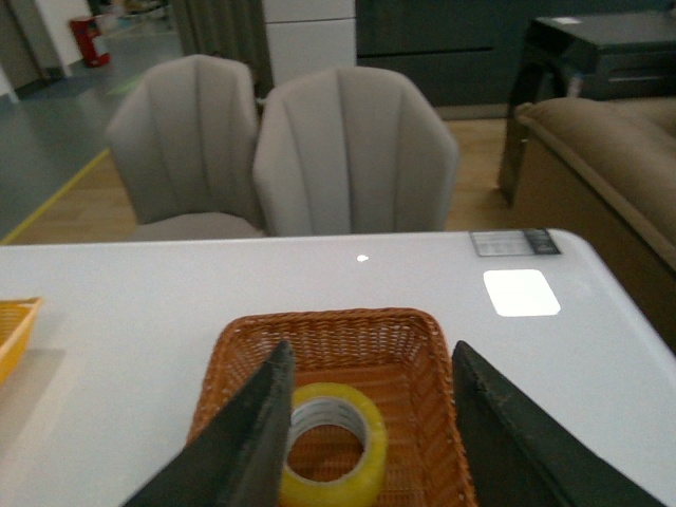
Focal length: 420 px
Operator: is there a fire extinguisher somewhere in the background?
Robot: yes, there's a red one at the upper left.
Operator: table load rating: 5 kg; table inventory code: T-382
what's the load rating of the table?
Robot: the table's load rating is 5 kg.
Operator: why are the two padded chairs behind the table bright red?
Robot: they aren't red, the two chairs behind the table are a greyish beige.
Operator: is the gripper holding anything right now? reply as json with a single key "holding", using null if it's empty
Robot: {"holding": null}
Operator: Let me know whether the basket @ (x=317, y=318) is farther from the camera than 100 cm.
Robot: No.
